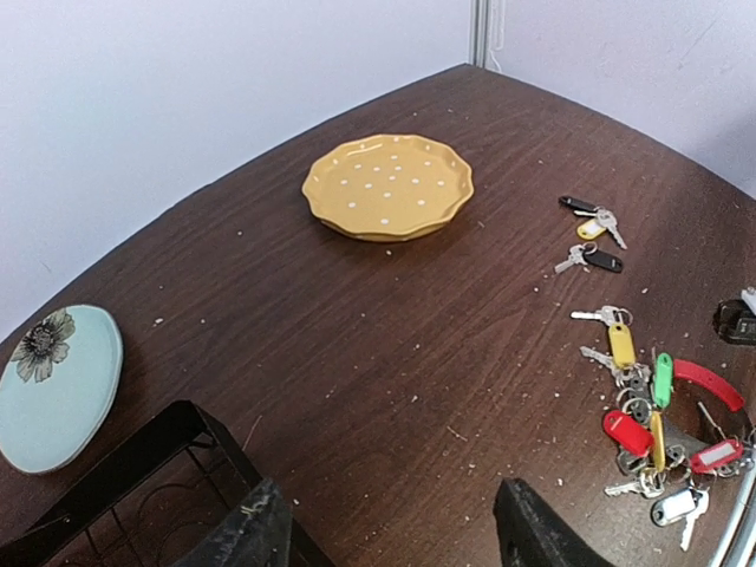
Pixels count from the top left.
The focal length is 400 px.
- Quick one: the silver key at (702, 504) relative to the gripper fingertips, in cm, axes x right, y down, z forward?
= 25.3, 11.8, 12.9
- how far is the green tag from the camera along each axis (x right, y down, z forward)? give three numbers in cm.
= 24.0, 7.3, 28.7
